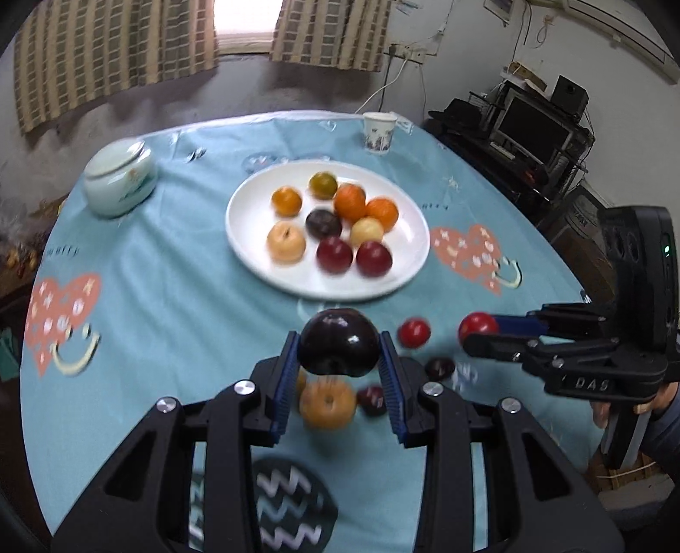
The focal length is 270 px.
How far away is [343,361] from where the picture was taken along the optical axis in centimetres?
10.2

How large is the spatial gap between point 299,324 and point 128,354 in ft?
0.579

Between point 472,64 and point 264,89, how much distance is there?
1.153 metres

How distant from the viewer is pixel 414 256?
0.309m

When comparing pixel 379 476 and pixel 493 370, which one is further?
pixel 493 370

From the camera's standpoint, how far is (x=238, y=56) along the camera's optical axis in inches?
26.70

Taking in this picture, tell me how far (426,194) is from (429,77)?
1094 mm

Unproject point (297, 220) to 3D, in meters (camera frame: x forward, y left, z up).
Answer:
(0.334, 0.055, 0.071)

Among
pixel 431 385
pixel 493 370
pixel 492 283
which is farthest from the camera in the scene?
pixel 492 283

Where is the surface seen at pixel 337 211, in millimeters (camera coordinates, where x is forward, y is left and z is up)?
(316, 3, 78)

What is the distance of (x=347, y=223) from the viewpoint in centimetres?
32.5

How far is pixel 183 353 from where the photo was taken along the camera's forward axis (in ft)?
0.675

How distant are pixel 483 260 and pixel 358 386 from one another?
275 mm

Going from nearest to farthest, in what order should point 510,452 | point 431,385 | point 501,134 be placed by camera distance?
point 510,452
point 431,385
point 501,134

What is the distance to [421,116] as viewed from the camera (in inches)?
47.74

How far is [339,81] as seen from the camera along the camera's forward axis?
3.056 feet

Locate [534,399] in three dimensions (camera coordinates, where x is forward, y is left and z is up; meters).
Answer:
(0.233, -0.235, -0.151)

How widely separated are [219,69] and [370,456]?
114.5 centimetres

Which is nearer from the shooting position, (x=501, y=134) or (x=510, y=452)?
(x=510, y=452)

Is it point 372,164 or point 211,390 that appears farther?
point 372,164

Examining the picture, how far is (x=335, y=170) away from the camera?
0.391 meters

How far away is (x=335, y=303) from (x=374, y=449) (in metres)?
0.146

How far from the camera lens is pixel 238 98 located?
0.821 m
